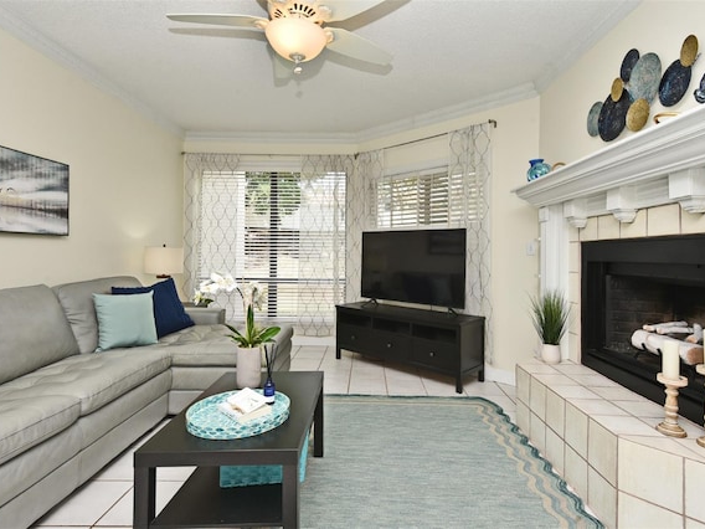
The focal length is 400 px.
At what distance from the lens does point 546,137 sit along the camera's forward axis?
329 cm

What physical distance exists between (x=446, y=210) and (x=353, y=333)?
1.61 m

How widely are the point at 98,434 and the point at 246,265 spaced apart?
10.3ft

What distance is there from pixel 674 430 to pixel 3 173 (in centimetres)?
384

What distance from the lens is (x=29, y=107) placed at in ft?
9.22

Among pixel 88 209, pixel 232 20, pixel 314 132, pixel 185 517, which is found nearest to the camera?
pixel 185 517

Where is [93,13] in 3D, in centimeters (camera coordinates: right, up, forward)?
(-160, 156, 253)

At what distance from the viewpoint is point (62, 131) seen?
122 inches

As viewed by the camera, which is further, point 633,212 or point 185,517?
point 633,212

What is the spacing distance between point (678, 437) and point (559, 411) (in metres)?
0.55

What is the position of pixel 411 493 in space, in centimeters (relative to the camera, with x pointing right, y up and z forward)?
(28, -107, 188)

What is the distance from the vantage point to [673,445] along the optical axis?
1500 mm

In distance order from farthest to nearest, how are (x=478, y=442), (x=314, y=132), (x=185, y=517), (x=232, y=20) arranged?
(x=314, y=132) > (x=478, y=442) > (x=232, y=20) > (x=185, y=517)

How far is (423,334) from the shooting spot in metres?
3.70

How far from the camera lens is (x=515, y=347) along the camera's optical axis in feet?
11.8

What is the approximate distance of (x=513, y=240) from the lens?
3582 millimetres

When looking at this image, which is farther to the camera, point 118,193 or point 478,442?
point 118,193

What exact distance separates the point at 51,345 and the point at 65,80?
2055mm

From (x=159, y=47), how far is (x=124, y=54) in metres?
0.34

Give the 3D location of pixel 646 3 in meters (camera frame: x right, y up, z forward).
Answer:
(1.58, 1.40, 2.14)

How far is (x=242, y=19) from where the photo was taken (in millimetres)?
2008

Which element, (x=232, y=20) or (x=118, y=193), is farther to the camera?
(x=118, y=193)

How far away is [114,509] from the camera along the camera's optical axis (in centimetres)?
179
